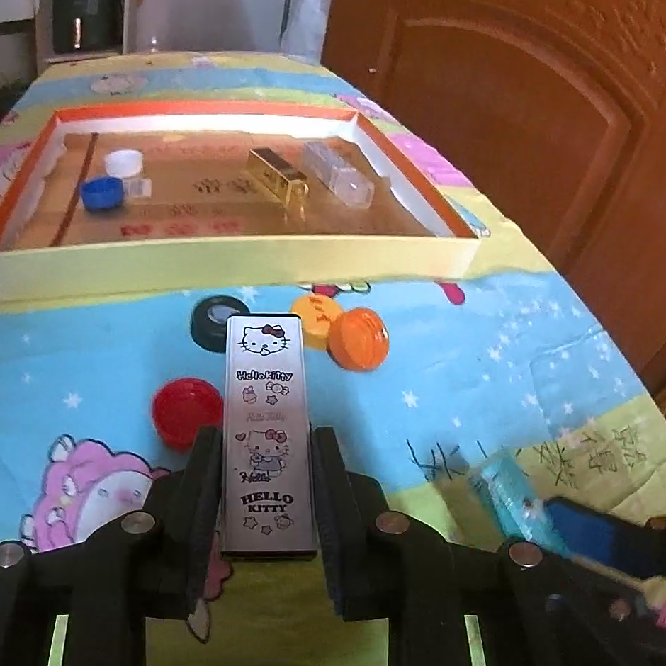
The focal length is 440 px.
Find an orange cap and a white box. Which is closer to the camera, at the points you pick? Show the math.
Orange cap: at (357, 337), depth ≈ 21.0 cm
White box: at (267, 497), depth ≈ 11.1 cm
Depths: 11.1 < 21.0
Answer: white box
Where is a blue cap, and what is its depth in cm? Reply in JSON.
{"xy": [101, 193], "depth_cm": 26.7}
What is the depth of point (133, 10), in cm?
123.4
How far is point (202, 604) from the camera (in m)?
0.132
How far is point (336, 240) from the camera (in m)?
0.233
